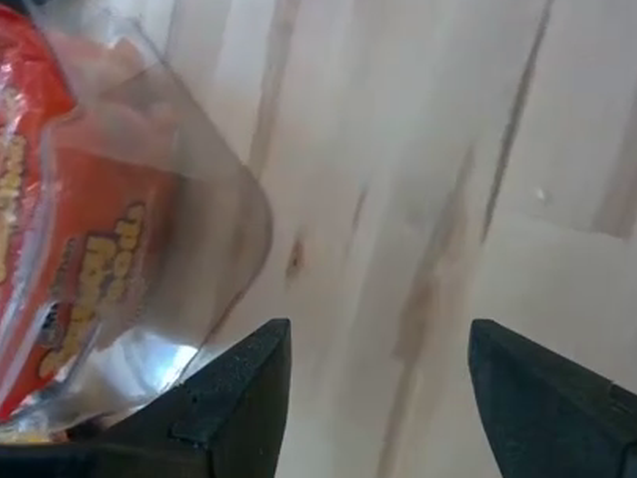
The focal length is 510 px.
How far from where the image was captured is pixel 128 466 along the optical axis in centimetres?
4.2

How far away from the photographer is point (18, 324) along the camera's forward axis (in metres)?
0.20

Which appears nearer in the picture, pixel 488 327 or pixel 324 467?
pixel 488 327

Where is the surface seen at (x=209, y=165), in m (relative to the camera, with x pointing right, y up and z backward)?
(-0.059, 0.040, -0.280)

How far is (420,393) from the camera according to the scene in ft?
0.61

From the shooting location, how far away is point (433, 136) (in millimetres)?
194

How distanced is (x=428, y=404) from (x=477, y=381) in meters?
0.09

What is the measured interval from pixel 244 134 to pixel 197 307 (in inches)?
3.74

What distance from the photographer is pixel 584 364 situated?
0.500 feet

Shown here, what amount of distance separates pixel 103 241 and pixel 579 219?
19.0 cm

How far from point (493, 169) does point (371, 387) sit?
96 millimetres

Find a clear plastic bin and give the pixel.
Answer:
[165, 231]

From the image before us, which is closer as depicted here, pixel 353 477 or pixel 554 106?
pixel 554 106

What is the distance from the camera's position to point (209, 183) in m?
0.28

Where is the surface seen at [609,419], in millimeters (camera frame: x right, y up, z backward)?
(37, -23, -63)

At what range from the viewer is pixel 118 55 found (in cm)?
29.6

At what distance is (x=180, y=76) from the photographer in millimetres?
305

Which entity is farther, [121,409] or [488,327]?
[121,409]
